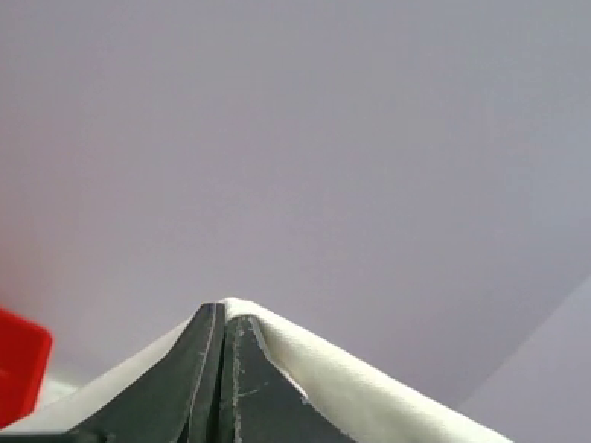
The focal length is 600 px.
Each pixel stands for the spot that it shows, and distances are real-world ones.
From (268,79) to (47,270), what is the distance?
36.0 centimetres

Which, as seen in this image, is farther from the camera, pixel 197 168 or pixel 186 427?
pixel 197 168

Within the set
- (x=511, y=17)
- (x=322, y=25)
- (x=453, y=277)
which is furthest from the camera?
(x=453, y=277)

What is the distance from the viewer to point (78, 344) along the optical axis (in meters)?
0.793

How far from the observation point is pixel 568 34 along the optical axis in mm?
772

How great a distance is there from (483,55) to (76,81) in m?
0.490

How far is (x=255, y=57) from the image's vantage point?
26.30 inches

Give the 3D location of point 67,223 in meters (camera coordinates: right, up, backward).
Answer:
(-0.275, -0.002, -0.702)

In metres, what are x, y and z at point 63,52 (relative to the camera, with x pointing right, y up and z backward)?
(-0.243, 0.177, -0.606)

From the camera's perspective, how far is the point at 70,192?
684 millimetres

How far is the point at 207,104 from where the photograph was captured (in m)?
0.680

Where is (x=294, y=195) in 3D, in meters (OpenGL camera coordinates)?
(-0.002, 0.034, -0.776)

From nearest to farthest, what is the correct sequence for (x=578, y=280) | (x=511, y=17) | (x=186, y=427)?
(x=186, y=427) < (x=511, y=17) < (x=578, y=280)

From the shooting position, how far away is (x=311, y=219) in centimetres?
80.4

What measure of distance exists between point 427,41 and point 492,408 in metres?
0.662

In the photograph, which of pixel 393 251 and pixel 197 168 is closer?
pixel 197 168

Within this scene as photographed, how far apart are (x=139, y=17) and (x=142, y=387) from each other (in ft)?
1.931

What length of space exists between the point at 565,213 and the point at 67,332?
75.5 centimetres

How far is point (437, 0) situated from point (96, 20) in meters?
0.385

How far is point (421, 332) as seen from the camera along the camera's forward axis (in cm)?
97.9

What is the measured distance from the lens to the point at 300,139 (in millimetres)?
738

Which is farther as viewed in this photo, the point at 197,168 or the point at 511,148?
the point at 511,148

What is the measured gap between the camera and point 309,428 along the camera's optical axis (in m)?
0.077
